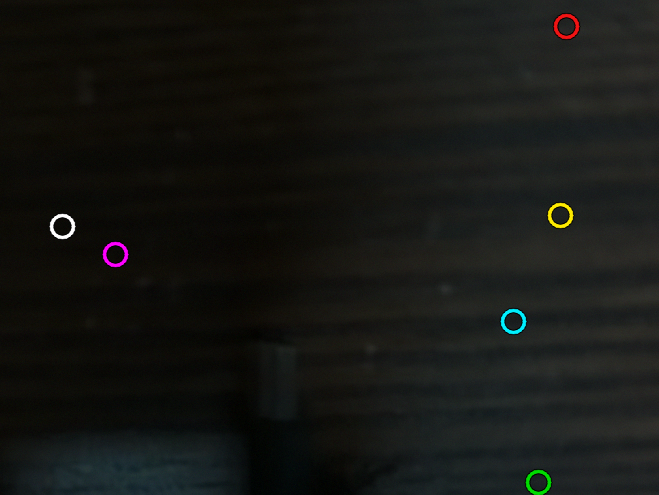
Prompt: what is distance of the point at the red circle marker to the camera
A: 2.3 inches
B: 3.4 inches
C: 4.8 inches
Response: B: 3.4 inches

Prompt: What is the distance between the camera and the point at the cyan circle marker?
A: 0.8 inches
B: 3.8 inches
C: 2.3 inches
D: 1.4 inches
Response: B: 3.8 inches

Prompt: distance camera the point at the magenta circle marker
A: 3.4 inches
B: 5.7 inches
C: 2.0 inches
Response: A: 3.4 inches

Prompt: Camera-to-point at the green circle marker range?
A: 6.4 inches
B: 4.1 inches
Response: B: 4.1 inches

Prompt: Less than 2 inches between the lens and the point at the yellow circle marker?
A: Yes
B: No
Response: B: No

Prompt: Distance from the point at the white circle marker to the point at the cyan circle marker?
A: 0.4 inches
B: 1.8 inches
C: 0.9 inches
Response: B: 1.8 inches

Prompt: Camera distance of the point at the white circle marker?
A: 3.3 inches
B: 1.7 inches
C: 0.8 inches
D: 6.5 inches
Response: A: 3.3 inches

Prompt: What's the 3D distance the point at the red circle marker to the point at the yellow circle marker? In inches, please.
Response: 0.7 inches

